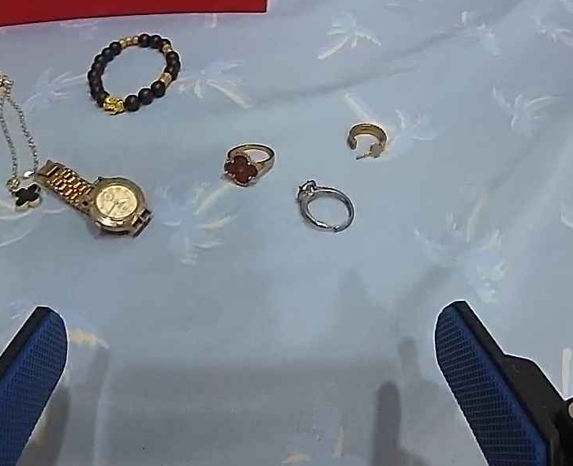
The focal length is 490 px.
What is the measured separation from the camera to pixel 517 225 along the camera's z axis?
190mm

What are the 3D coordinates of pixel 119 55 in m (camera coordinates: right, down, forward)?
(-0.100, -0.106, 0.269)

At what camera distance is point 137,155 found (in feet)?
0.701

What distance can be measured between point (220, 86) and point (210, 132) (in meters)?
0.039

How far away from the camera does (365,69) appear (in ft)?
0.853

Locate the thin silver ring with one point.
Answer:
[327, 207]

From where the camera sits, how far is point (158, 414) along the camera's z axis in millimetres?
143

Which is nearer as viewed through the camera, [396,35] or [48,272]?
[48,272]

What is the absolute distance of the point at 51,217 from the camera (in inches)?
7.45

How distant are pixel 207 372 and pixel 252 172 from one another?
0.088 meters

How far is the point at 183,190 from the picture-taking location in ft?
0.658

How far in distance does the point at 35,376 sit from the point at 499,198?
0.188 meters

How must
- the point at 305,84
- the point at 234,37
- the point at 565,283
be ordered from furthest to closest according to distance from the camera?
the point at 234,37 > the point at 305,84 > the point at 565,283

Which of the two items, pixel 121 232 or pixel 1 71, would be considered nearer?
pixel 121 232

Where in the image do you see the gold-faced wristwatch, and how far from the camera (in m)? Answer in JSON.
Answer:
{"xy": [108, 199], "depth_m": 0.183}

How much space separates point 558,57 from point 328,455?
0.293m

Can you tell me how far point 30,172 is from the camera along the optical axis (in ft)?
0.674

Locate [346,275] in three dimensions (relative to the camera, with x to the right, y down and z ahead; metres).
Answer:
(0.022, 0.015, 0.177)

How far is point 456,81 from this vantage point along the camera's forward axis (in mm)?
254

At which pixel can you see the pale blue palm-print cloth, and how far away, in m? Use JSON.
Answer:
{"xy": [526, 203], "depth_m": 0.198}
